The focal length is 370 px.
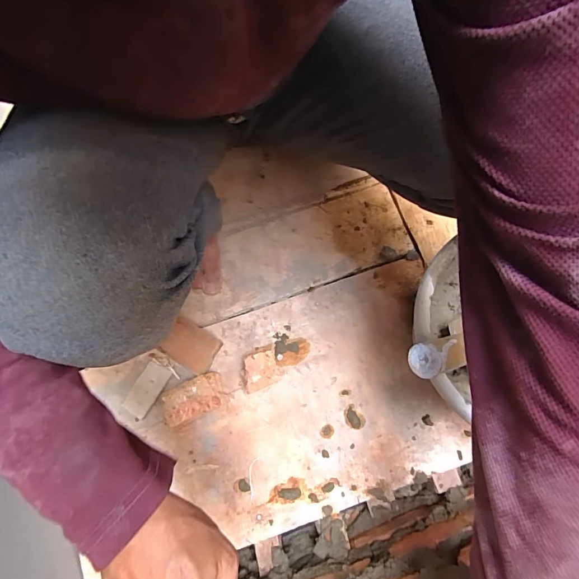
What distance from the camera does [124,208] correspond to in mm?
212

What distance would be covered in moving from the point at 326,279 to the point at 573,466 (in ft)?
1.39

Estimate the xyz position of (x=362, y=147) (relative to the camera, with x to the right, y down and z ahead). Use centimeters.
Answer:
(6.8, -13.4, 35.2)

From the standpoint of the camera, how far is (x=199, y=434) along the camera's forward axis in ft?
1.72

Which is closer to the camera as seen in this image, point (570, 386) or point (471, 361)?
point (570, 386)

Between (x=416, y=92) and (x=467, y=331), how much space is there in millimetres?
192

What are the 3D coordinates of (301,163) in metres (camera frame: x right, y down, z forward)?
(0.020, -0.212, 0.629)

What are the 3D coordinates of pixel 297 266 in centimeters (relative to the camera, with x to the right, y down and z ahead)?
(1.3, -3.6, 59.3)

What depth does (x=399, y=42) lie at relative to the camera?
30.4 cm

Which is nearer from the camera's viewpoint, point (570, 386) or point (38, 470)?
point (570, 386)

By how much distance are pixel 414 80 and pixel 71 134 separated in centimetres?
25.3

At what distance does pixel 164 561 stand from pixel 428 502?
448 mm

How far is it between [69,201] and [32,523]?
452mm

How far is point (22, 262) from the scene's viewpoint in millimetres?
186

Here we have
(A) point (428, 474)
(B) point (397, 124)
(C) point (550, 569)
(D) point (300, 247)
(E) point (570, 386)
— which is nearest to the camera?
(E) point (570, 386)

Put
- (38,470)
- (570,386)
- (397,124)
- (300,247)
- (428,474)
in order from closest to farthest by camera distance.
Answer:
(570,386) → (38,470) → (397,124) → (428,474) → (300,247)

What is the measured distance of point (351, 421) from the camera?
0.53 meters

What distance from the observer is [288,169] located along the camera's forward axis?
62.7 centimetres

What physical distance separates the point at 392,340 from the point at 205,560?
401 millimetres

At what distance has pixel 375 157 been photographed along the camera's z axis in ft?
1.14

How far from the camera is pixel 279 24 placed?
0.20 m

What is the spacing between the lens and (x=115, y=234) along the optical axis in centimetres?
20.0

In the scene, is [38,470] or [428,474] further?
[428,474]
